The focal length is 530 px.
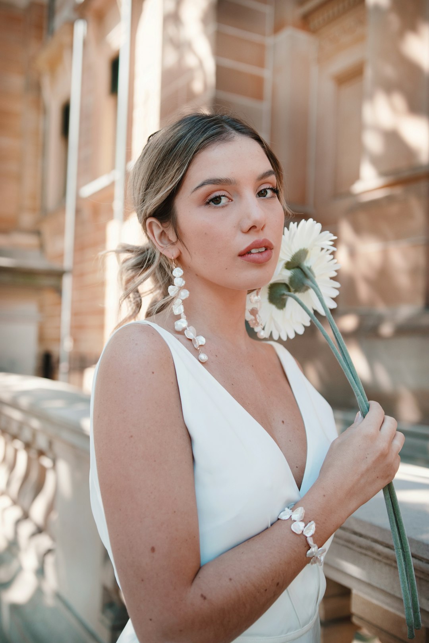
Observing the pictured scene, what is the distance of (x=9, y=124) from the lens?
33.7 feet

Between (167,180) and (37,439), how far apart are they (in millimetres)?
2149

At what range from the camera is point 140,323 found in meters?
1.28

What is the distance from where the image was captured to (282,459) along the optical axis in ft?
4.24

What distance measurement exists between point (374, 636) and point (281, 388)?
733mm

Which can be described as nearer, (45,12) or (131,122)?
(131,122)

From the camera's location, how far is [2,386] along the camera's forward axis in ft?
13.1

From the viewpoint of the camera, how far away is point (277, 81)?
510cm

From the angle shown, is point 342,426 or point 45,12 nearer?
point 342,426

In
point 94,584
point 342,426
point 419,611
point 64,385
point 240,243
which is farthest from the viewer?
point 64,385

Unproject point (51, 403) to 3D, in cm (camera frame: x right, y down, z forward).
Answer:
(-94, 47, 307)

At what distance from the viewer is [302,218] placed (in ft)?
17.1

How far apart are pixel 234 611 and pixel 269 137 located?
479 centimetres

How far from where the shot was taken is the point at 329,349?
13.4 ft

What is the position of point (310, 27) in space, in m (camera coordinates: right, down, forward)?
(0.90, -2.76, 5.00)

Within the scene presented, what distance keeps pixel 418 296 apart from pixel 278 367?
220 centimetres

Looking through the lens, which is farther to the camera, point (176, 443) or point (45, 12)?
point (45, 12)

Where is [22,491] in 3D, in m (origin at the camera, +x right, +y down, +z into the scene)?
(-1.21, 1.07, 3.35)

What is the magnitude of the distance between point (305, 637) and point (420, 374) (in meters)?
2.37

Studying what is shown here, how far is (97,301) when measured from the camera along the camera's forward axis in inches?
303

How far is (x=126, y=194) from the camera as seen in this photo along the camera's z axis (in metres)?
1.89

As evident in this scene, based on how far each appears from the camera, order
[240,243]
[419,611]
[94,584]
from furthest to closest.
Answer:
[94,584]
[240,243]
[419,611]

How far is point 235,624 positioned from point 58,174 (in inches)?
398
